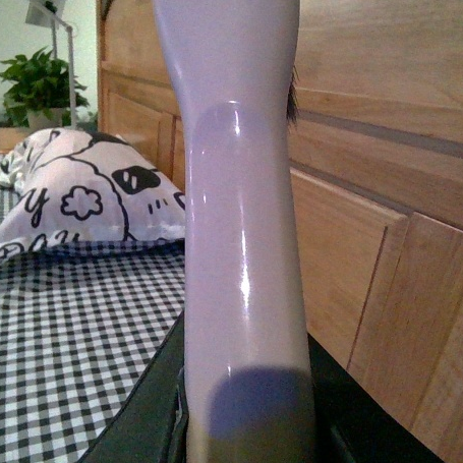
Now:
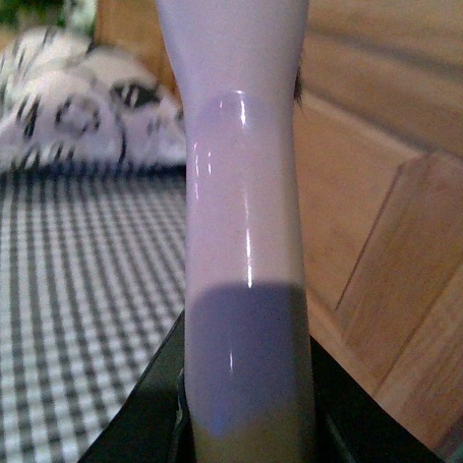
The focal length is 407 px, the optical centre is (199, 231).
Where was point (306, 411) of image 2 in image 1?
on the gripper
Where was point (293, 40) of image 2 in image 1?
moved
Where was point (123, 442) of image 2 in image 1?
on the gripper
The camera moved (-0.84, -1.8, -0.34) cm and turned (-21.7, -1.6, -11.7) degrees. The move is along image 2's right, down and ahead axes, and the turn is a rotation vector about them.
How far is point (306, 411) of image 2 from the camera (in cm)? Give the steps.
In image 1: it moves with the camera, so can't triangulate
Depth by eye ~ 7.1 cm
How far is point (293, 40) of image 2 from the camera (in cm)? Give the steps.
In image 1: it moved, so can't triangulate
Depth by eye ~ 9.9 cm
